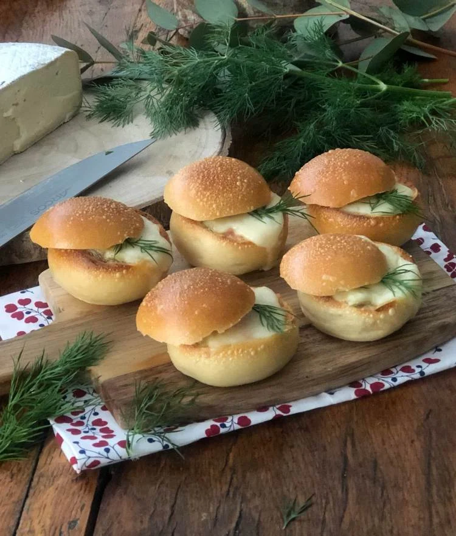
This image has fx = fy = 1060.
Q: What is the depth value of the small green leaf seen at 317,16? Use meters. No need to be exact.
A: It's roughly 0.80 meters from the lens.
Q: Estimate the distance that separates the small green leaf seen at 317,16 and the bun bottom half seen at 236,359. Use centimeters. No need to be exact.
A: approx 37 centimeters
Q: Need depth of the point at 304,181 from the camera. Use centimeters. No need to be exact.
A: That's 61 centimeters.
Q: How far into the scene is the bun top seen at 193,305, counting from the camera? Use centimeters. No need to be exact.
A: I'd say 51 centimeters.
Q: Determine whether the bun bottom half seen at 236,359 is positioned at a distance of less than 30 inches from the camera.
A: Yes.
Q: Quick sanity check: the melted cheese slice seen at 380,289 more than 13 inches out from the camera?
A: Yes.
